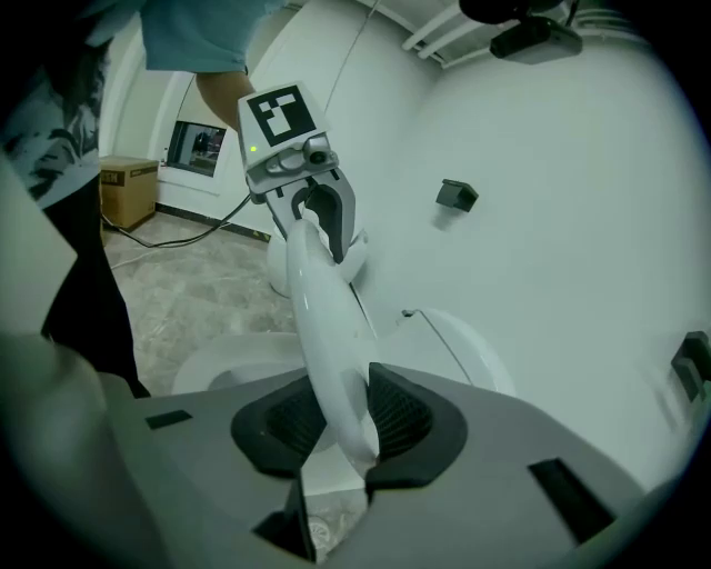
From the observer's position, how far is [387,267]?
3.748 feet

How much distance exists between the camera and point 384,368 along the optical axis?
3.94 inches

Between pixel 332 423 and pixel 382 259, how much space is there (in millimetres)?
1175

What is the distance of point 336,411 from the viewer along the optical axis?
8.1cm

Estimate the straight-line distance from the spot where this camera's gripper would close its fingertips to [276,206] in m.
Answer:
0.164

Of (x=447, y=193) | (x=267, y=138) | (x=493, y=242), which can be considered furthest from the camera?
(x=447, y=193)

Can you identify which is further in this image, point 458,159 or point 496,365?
point 458,159

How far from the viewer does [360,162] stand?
1359mm

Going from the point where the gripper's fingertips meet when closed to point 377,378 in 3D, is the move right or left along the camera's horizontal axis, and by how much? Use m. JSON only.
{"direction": "right", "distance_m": 0.021}

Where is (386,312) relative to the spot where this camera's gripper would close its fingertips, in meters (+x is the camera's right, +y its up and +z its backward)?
(0.204, -0.126, -0.932)

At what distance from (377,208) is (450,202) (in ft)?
2.779

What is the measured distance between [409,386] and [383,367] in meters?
0.028

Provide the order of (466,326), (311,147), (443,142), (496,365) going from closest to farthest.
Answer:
(311,147) < (496,365) < (466,326) < (443,142)

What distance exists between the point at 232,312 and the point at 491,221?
1.337m

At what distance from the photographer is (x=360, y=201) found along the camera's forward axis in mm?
1559

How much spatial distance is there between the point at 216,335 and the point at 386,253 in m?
1.131

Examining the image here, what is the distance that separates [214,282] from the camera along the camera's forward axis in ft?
2.871

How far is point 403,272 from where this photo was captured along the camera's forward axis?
98.8 cm

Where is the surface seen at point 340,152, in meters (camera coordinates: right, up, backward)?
(-0.126, 1.170, -1.277)

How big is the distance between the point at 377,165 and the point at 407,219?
775 millimetres

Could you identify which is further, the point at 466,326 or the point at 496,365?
the point at 466,326

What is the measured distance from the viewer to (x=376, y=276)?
1229 mm

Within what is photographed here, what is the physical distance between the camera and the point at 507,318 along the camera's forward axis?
46.1cm

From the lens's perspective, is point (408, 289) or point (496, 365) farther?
point (408, 289)

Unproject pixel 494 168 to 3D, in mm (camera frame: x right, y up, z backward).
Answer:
(661, 547, -563)

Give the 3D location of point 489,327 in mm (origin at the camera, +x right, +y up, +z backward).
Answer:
(491, -157, -510)

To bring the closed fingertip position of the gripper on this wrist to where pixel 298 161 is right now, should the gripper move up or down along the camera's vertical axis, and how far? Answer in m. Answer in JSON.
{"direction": "up", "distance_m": 0.181}
